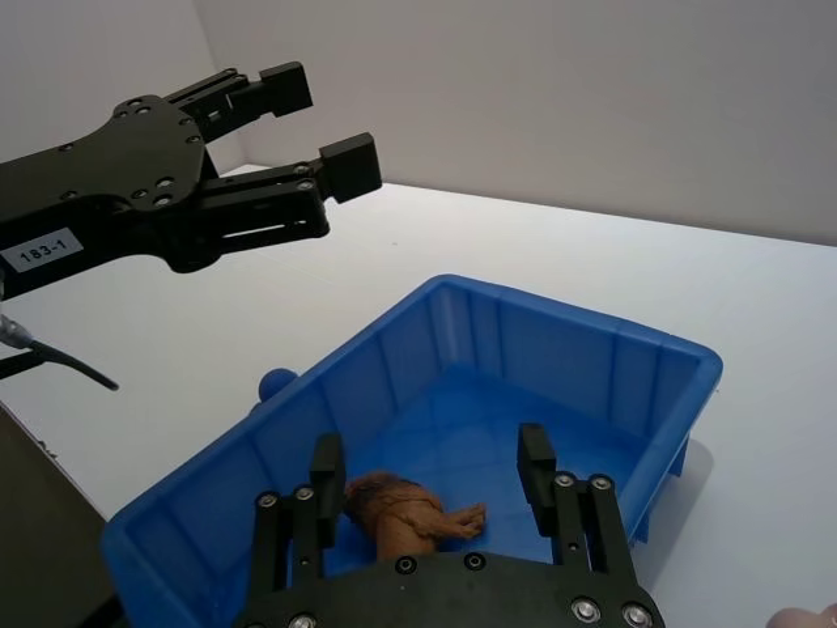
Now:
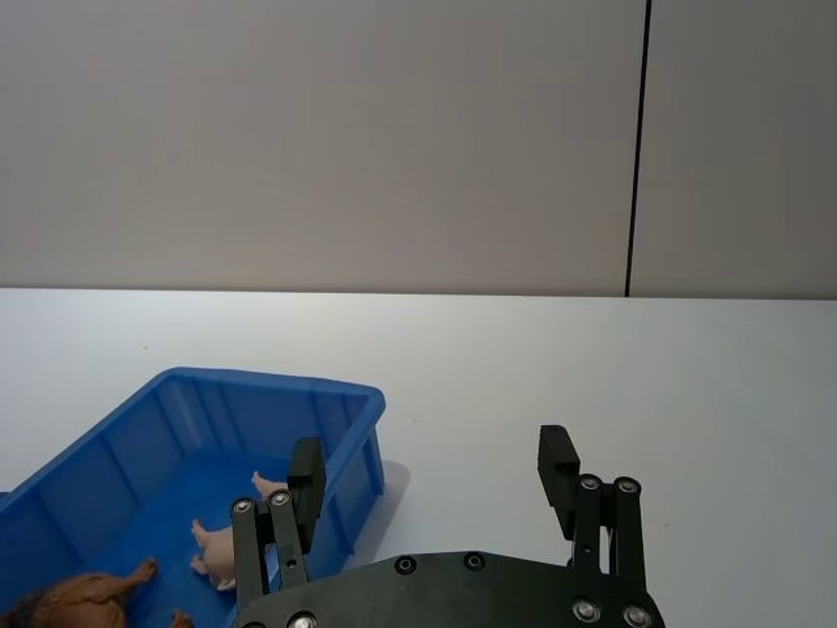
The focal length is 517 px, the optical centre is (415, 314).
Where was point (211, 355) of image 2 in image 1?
[461, 262]
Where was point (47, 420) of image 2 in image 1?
[307, 300]
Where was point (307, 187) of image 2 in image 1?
[599, 82]
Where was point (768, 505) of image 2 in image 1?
out of view
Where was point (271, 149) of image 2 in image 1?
[565, 31]
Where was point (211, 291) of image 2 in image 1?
[458, 193]
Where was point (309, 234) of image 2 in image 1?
[585, 140]
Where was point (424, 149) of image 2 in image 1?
[786, 33]
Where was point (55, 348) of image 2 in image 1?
hidden
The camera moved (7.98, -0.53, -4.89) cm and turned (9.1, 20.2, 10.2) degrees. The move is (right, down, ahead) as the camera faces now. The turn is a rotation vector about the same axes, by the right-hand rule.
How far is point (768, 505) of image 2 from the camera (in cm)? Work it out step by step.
Same point in image 1: out of view, so can't triangulate
Depth by eye: about 30.3 cm
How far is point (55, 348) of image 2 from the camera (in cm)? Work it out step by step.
Same point in image 1: hidden, so can't triangulate
Depth by eye: about 58.3 cm
